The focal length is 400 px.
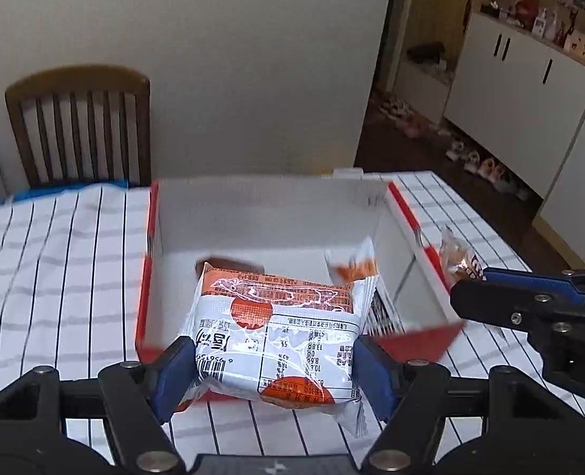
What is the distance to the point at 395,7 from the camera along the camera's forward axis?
8.746 ft

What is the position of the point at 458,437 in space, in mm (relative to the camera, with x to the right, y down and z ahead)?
(167, 196, 334)

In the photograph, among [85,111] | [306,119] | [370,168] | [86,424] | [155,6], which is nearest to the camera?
[86,424]

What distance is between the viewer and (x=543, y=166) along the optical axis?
185.3 cm

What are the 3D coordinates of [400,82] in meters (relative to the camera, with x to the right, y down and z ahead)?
(0.866, -1.232, 2.920)

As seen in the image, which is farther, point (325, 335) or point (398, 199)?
point (398, 199)

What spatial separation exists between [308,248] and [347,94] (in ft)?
3.203

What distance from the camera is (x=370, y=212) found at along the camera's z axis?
0.488 m

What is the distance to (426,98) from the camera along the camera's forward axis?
2.676 meters

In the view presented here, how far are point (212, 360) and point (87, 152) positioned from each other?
3.745ft

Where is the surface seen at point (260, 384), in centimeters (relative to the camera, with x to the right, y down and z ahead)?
(-1.1, 5.2, 13.3)

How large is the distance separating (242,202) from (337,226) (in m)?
0.126

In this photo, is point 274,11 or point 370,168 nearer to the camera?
point 274,11

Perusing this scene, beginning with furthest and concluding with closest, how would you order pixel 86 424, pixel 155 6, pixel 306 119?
pixel 306 119 → pixel 155 6 → pixel 86 424

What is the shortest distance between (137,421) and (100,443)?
0.291m

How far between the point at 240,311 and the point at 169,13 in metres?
1.060

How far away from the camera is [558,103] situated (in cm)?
166.5

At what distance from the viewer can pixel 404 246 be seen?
0.429m

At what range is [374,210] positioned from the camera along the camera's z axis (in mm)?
488

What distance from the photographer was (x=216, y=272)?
163 millimetres

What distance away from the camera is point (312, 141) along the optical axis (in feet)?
4.586

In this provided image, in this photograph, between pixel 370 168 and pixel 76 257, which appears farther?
pixel 370 168

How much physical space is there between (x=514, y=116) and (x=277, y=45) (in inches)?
63.02
